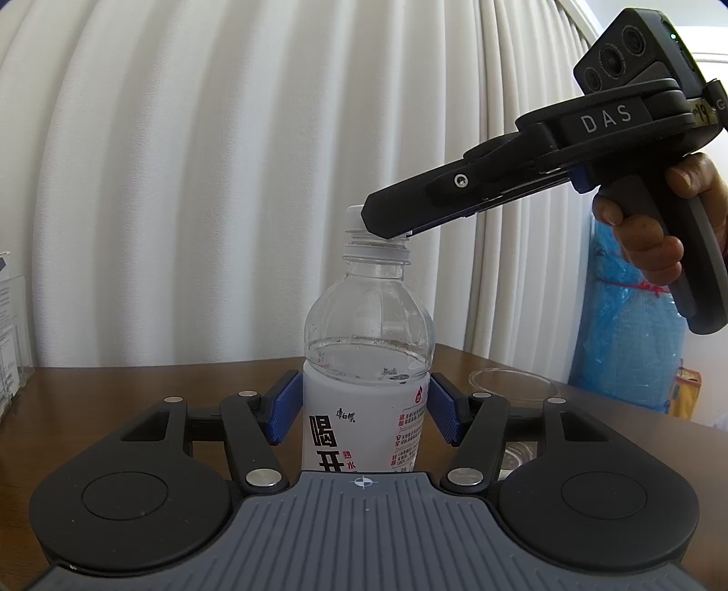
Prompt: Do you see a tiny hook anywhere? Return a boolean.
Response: False

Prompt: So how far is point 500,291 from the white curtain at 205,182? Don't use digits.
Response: Sixty-four centimetres

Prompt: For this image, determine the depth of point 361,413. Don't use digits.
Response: Thirteen centimetres

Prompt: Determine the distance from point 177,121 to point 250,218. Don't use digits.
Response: Nineteen centimetres

